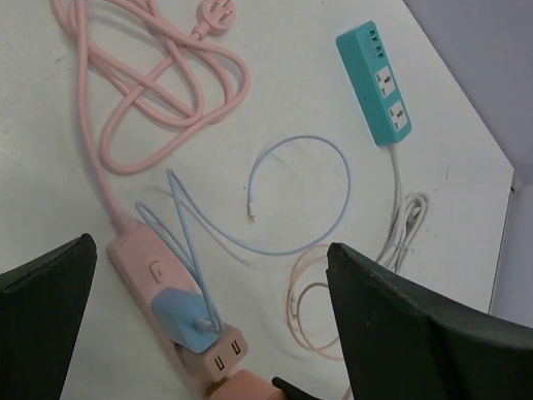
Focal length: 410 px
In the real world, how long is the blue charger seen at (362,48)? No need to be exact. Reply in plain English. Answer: 0.16 meters, roughly.
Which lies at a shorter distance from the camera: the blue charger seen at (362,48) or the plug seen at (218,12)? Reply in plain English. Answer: That would be the plug.
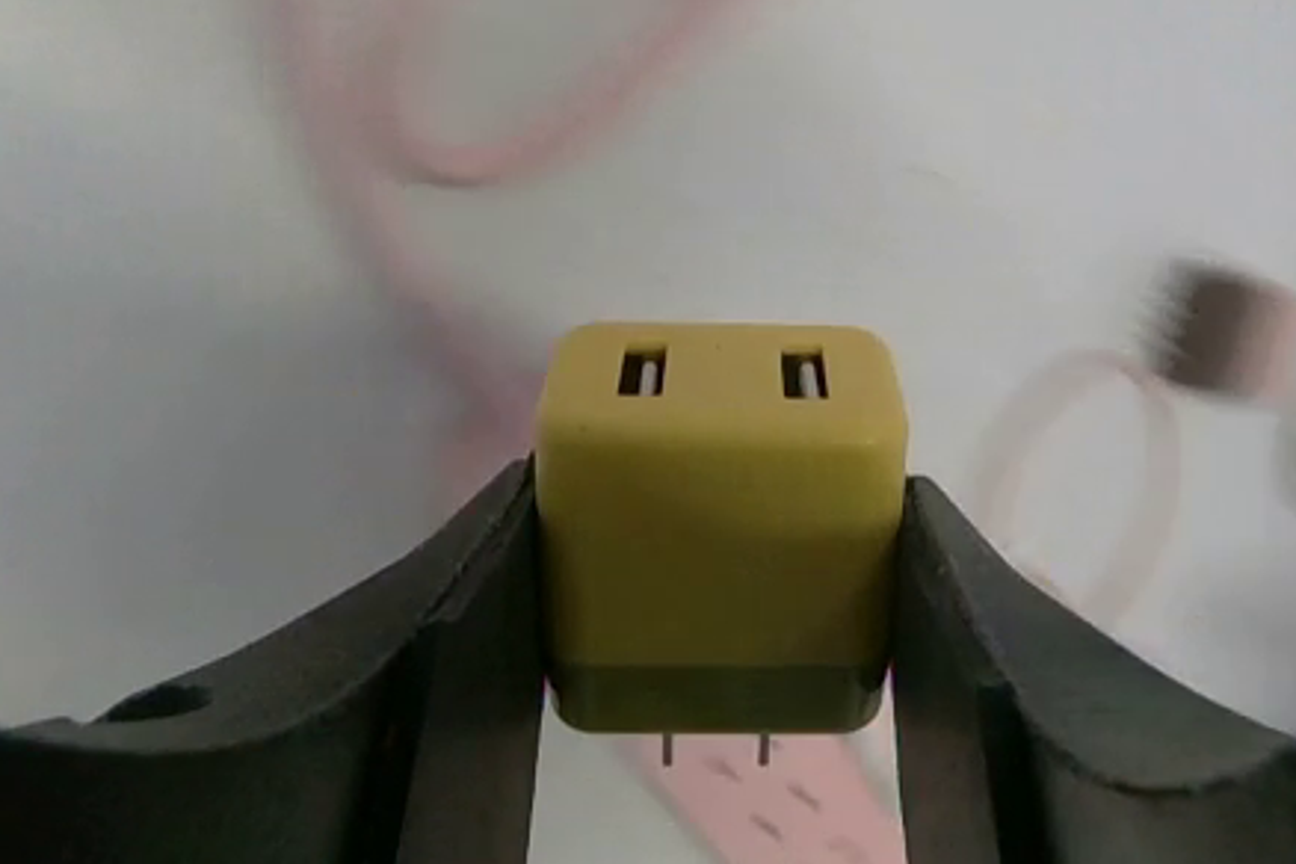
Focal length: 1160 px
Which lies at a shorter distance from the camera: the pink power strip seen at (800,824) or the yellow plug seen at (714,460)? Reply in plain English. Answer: That would be the yellow plug.
